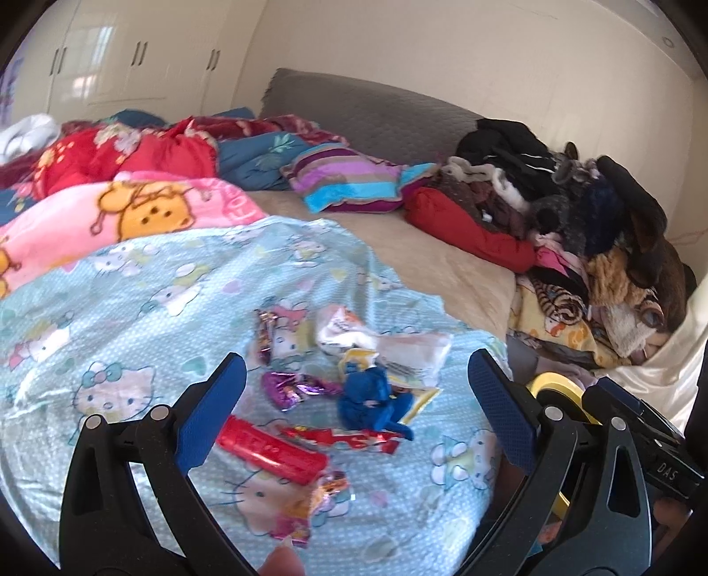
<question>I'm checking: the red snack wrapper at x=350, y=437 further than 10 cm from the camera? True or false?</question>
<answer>true</answer>
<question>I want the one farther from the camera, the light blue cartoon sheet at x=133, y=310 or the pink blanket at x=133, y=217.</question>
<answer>the pink blanket</answer>
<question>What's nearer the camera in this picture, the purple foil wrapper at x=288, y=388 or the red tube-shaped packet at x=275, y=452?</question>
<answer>the red tube-shaped packet</answer>
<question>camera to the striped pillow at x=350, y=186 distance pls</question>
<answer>74.1 cm</answer>
